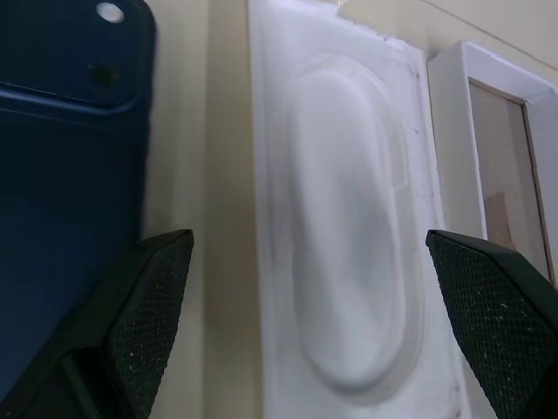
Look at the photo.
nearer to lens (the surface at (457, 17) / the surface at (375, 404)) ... The surface at (375, 404).
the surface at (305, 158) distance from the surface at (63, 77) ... 8 cm.
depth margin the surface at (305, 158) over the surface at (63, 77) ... 4 cm.
